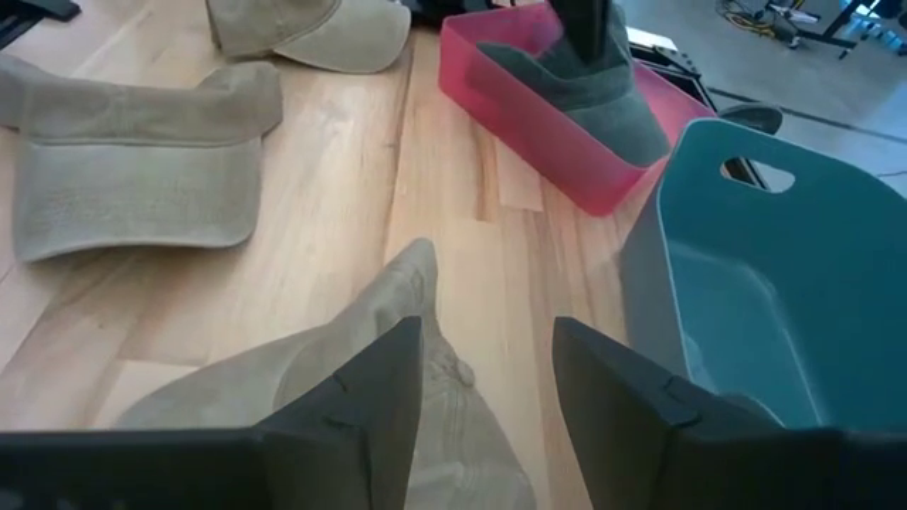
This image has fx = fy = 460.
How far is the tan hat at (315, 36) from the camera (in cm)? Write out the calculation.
True size ~ 18.7 cm
Opposite edges: (213, 36), (406, 36)
Size in pixels = 406 - 213 = 193 px
Distance from the camera = focal length * true size / size in pixels = 460 * 18.7 / 193 = 44.6 cm
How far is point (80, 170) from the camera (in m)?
0.27
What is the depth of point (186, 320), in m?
0.27
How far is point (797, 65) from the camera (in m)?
3.51
